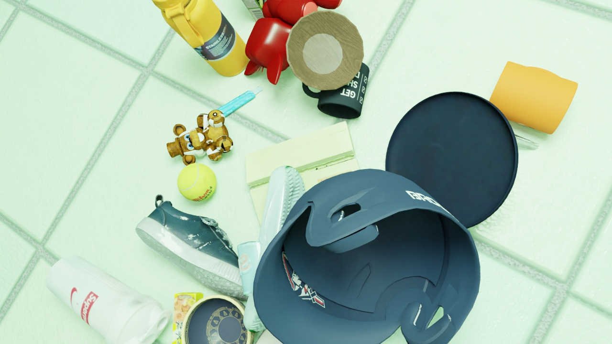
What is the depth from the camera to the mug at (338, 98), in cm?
70.6
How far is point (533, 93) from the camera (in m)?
0.60
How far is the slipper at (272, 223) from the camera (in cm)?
65.4
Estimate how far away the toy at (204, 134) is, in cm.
76.5
